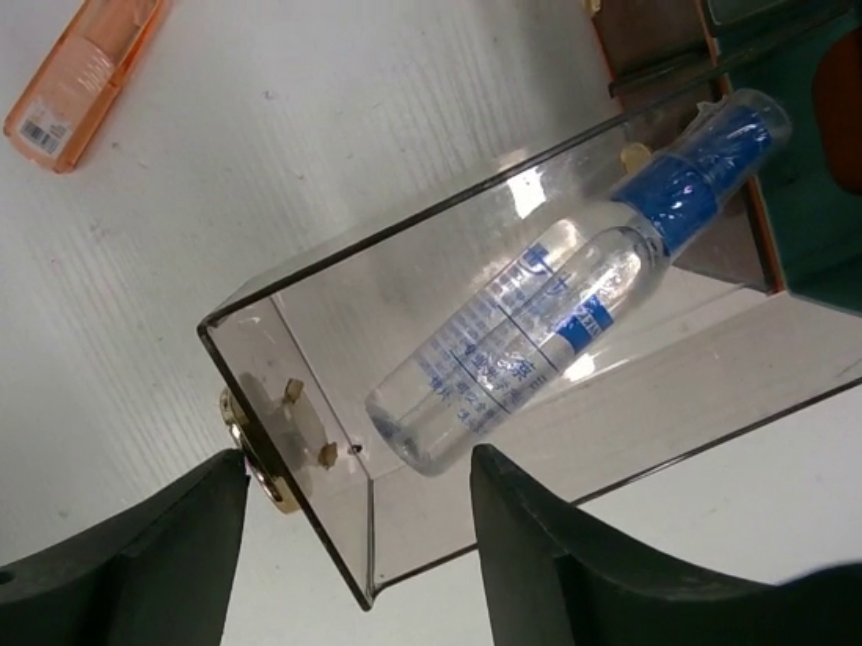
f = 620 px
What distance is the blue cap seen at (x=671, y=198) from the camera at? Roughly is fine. Approximately 0.16 m
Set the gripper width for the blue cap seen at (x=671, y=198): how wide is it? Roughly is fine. Approximately 0.02 m
